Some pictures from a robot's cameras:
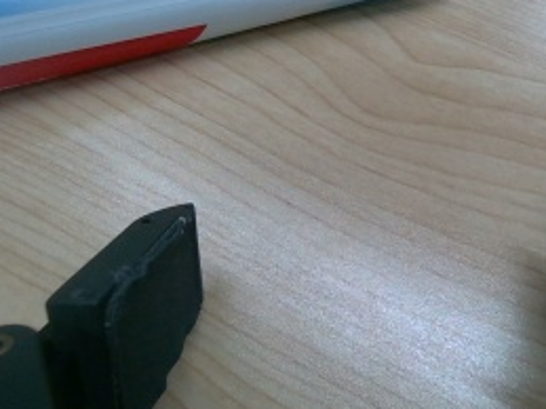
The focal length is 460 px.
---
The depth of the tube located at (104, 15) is 0.127m.
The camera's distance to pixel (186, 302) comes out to 0.087m.
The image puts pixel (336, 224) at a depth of 0.112m.
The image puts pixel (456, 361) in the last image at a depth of 0.093m.
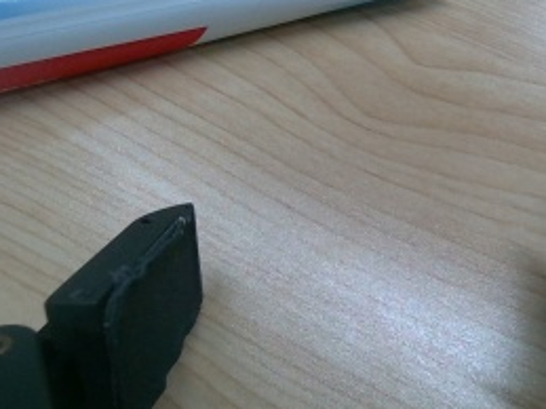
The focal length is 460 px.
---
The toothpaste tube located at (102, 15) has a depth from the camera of 0.126m.
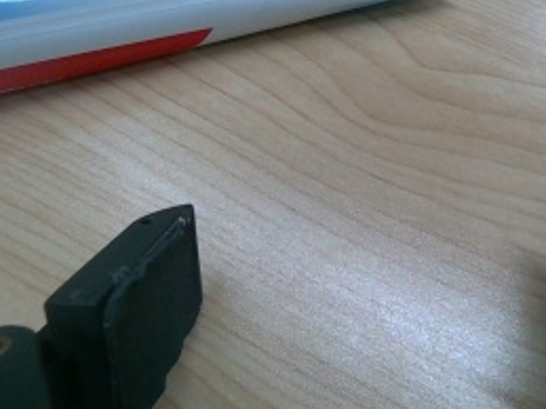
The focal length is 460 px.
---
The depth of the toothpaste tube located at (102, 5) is 0.125m.
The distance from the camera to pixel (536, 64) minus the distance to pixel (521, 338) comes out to 0.035m.
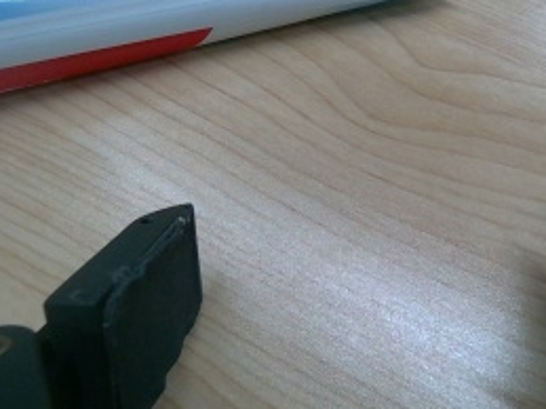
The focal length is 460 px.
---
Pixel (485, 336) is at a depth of 0.094m.
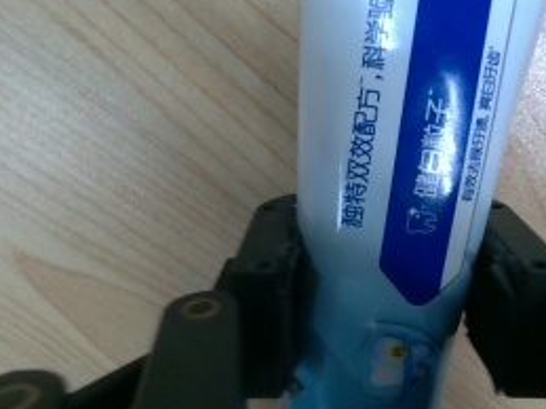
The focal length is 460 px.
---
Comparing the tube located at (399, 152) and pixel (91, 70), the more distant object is pixel (91, 70).
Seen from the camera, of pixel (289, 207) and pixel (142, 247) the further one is pixel (142, 247).
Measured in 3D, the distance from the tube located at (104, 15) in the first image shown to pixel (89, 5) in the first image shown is 0.004m.
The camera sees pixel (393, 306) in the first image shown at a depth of 0.100m.
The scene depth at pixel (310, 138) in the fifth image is 0.067m.
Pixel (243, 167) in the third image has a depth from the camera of 0.123m.
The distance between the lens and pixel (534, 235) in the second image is 0.103m.
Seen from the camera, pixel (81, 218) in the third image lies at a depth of 0.122m.
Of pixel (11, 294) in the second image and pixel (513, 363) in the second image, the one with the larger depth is pixel (11, 294) in the second image.
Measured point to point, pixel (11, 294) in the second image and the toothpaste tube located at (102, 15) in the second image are 0.073m apart.
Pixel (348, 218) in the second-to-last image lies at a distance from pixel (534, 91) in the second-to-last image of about 0.068m.
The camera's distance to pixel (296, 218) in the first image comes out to 0.114m.
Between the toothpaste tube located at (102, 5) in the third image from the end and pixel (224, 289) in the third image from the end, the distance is 0.080m.
